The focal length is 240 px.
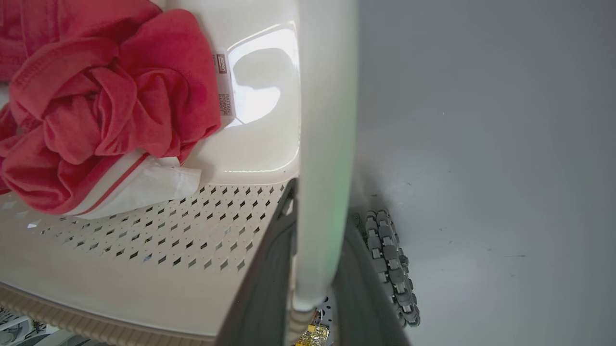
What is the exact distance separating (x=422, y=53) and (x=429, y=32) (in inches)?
1.22

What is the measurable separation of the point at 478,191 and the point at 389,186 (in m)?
0.162

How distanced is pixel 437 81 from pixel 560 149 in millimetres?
248

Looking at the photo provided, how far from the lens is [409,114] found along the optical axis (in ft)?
1.372

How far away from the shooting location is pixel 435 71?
0.386 meters

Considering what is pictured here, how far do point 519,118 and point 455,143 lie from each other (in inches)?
4.21

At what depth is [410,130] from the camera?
427 millimetres

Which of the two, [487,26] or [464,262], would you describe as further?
[464,262]

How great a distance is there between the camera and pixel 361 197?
49.3 cm

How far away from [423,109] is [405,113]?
1.17 inches

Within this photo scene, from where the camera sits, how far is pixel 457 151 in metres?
0.423

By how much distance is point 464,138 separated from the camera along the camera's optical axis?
41.3 centimetres

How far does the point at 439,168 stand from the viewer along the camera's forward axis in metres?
0.441

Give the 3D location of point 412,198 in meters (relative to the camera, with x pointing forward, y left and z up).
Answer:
(0.470, -0.211, -0.052)

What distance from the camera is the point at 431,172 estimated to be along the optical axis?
0.446 meters

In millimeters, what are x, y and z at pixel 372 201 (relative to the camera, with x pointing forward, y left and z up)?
(490, -137, -60)

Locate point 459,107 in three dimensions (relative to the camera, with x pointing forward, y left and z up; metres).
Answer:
(0.398, -0.261, 0.110)

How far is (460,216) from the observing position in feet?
1.524

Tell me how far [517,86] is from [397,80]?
191 mm
